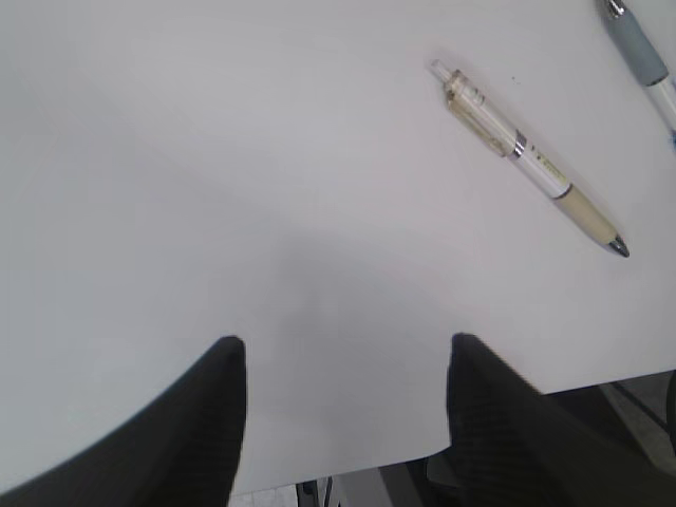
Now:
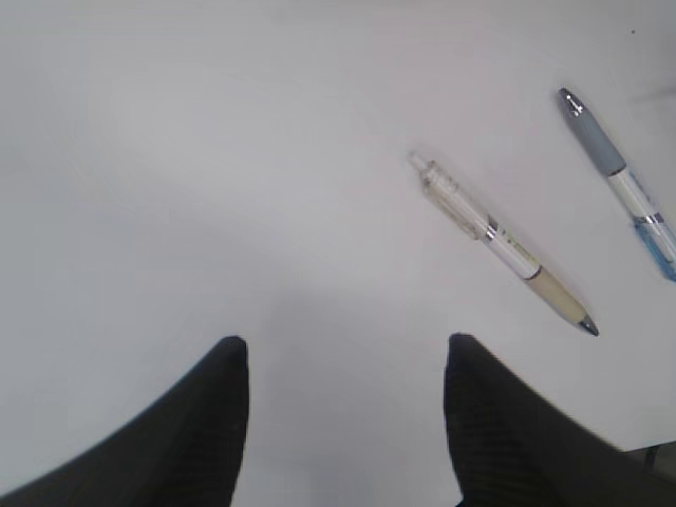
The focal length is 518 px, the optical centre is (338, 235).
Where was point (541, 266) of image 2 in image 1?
[571, 184]
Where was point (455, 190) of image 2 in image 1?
[482, 103]
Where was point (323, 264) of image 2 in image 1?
[341, 184]
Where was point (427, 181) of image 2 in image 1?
[451, 93]
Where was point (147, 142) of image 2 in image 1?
[152, 53]
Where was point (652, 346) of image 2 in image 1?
out of view
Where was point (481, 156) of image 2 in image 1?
[510, 66]
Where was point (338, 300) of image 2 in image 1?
[357, 222]
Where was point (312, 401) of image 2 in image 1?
[331, 323]
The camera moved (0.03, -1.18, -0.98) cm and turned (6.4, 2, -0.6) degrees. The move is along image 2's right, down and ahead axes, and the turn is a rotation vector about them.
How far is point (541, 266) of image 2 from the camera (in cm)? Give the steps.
In image 1: (571, 184)
Lens distortion: small
With the camera's turn undone = (571, 184) rotated by (-6.4, -2, 0.6) degrees = (549, 245)
Parallax in y = 245 - 266 = -21 px
Pixels from centre = 245 - 235 = 10 px
Depth = (focal length * move down - pixels from centre * move ahead) / parallax = (518 * (-1.18) - 10 * (-0.98)) / (-21) = (-611.24 - (-9.8)) / (-21) = -601.44 / (-21) = 28.6 cm
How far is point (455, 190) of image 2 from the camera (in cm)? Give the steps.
In image 1: (482, 103)
Lens distortion: small
With the camera's turn undone = (482, 103) rotated by (-6.4, -2, 0.6) degrees = (461, 165)
Parallax in y = 165 - 190 = -25 px
Pixels from centre = 165 - 235 = -70 px
Depth = (focal length * move down - pixels from centre * move ahead) / parallax = (518 * (-1.18) - (-70) * (-0.98)) / (-25) = (-611.24 - 68.6) / (-25) = -679.84 / (-25) = 27.2 cm
